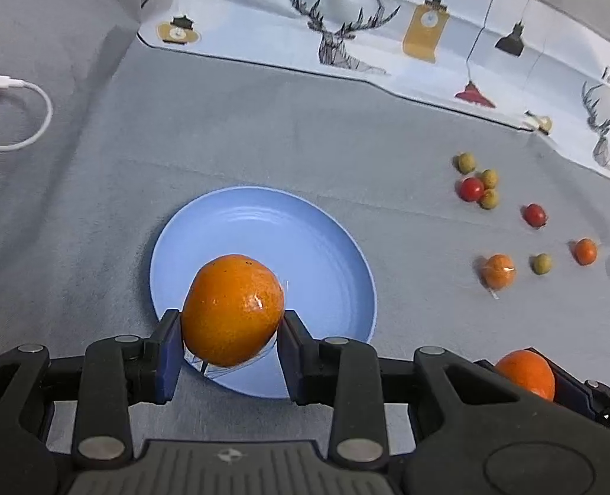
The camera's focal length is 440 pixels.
1. how much behind point (x=258, y=165) is point (x=596, y=64)
Answer in mm.
About 203 millimetres.
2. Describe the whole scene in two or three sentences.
A black gripper reaches in from the bottom, its jaws around a round orange object above a light blue plate. The plate rests on a grey cloth, and small round items in red, green and orange lie to its right, with another orange object partly hidden behind the gripper. A white printed strip runs across the top, and part of a white cable shows at the left.
3. The blue plate at (x=304, y=233) from point (x=77, y=231), distance, in mm?
The distance is about 211 millimetres.
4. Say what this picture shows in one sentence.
A black gripper holds a round orange fruit-like object over a blue plate on a grey cloth, with small round red, green and orange items scattered to the right.
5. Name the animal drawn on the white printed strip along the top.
A deer with antlers
6. I want to know how far the blue plate at (x=304, y=233) is from the camera. Answer in mm.
The camera is 421 millimetres from the blue plate at (x=304, y=233).
7. Quick one: point (x=186, y=410) nearer the lens than point (x=344, y=331)? Write 1 for yes and 0 for no.
1
